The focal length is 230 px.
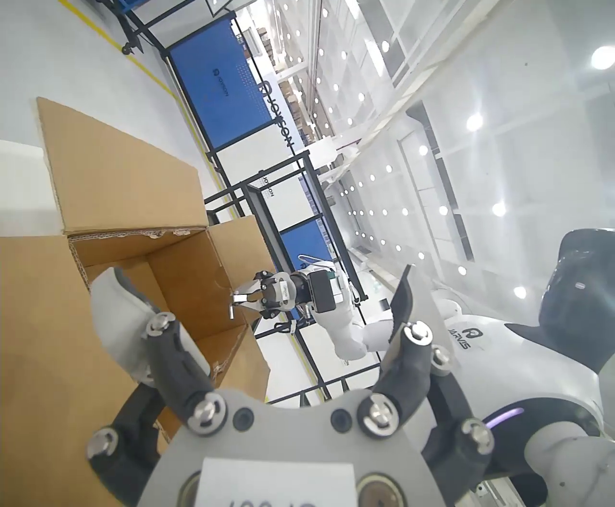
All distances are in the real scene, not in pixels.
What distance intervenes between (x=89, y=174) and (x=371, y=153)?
6756mm

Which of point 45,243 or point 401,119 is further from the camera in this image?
point 401,119

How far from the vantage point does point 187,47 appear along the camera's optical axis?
2.83 m

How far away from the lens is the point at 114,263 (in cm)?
40.0

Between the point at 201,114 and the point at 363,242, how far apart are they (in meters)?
5.13

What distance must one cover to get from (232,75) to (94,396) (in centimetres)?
374.6

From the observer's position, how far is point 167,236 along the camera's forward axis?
1.242 ft

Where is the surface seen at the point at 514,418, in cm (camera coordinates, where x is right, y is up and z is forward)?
(33.7, -24.5, 31.8)

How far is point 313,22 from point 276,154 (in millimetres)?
3503

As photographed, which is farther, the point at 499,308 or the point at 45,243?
the point at 499,308

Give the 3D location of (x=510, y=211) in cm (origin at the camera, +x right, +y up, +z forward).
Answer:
(354.8, 76.9, 357.5)

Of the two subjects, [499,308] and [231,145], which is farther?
[499,308]

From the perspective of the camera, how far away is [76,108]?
1.20 metres

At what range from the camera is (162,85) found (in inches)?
98.35

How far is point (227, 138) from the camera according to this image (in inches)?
121.70

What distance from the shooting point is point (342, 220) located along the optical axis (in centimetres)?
650.3

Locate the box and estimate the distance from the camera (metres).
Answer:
(120, 183), 0.251 metres

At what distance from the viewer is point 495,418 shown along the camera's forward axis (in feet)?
1.05
